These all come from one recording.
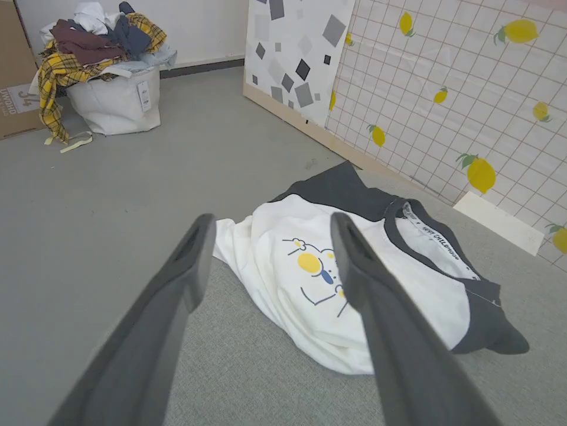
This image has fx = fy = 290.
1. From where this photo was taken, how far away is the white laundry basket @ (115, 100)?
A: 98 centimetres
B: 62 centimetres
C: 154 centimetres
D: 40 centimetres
A
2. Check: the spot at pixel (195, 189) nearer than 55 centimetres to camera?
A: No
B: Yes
A
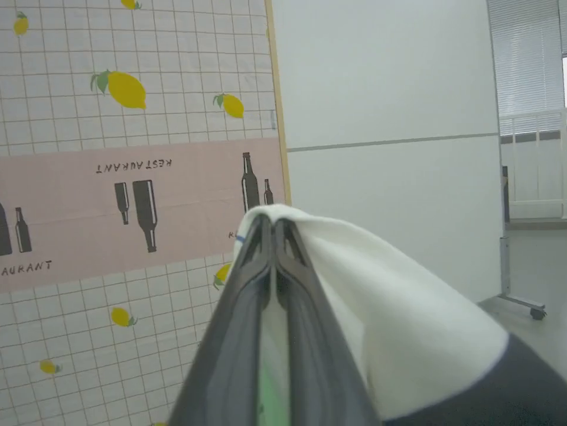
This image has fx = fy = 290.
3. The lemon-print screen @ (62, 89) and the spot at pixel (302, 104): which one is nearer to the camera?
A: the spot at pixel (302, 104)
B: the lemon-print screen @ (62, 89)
B
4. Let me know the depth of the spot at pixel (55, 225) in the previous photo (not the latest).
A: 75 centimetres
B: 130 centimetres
A
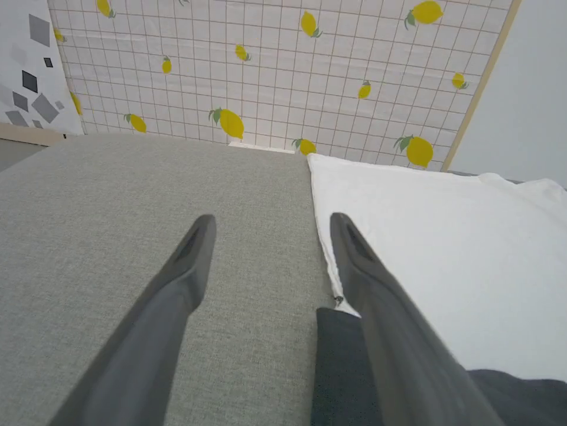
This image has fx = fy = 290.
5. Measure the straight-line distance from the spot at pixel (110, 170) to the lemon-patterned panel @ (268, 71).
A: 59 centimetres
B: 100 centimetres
A
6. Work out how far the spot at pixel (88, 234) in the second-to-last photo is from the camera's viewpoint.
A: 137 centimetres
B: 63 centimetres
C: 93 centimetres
B
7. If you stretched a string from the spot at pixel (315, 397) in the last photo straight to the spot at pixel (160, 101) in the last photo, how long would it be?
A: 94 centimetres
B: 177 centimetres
A
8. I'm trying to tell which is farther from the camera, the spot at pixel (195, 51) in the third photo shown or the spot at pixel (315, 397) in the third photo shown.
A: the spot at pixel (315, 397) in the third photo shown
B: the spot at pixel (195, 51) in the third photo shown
B
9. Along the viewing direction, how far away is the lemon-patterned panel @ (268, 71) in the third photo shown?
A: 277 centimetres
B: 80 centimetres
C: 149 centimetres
B
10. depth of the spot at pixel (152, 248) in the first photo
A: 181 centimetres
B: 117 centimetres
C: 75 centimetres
C
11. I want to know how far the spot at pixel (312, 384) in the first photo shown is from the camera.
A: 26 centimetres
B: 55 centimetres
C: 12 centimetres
A
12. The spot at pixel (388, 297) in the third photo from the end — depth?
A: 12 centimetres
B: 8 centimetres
B
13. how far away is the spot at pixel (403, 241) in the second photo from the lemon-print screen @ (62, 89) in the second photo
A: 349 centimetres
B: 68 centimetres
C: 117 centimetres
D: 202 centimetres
C
